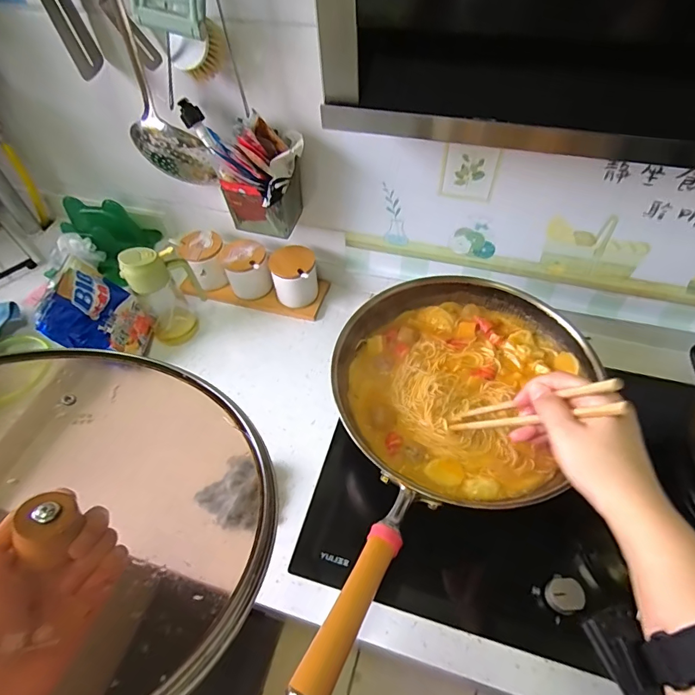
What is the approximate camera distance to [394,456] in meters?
0.52

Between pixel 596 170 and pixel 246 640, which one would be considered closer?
pixel 596 170

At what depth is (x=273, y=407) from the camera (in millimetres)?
706

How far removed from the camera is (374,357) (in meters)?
0.60

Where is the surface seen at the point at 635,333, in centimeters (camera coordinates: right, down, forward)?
(50.5, -2.5, 76.2)

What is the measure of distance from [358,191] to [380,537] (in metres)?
0.52

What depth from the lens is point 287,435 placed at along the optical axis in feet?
2.21

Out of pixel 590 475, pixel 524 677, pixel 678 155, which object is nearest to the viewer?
pixel 590 475

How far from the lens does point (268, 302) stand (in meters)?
0.82

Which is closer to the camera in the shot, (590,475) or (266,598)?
(590,475)

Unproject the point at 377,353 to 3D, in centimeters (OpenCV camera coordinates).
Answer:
(4.1, 0.8, 60.7)

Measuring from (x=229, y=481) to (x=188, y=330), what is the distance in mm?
319

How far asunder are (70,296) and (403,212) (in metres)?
0.52

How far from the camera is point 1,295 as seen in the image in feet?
2.67

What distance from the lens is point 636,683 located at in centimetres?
27.1

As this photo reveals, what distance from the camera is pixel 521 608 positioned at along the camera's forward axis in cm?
73.8

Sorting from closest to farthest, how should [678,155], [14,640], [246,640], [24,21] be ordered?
[14,640], [678,155], [24,21], [246,640]

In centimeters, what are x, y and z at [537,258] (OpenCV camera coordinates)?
(30.3, -14.2, 69.4)

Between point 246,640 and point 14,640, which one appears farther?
point 246,640

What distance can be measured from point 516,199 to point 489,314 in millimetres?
168

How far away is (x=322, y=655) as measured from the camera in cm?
34.6

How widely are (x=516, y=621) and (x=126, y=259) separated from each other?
0.86 metres

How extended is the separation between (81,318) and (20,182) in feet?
1.33
